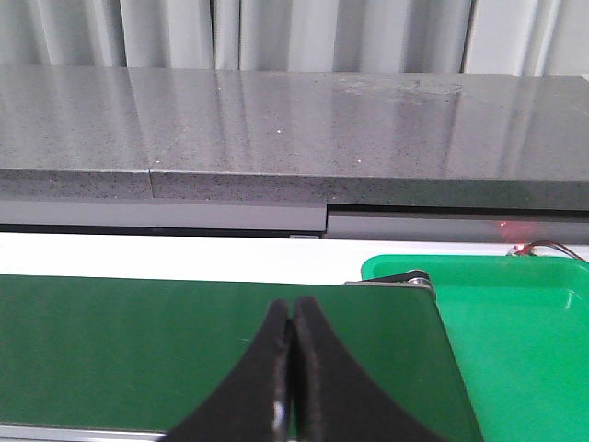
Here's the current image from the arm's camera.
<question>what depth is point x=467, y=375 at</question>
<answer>The depth is 40.6 centimeters.</answer>
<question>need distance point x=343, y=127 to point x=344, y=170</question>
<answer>It's about 17.6 centimeters.</answer>
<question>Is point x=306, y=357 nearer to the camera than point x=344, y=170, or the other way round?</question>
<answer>Point x=306, y=357, by the look of it.</answer>
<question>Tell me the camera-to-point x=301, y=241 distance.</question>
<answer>About 59.9 centimeters.</answer>
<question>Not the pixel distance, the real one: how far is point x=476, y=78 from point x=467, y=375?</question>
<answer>Somewhere around 83.9 centimeters.</answer>
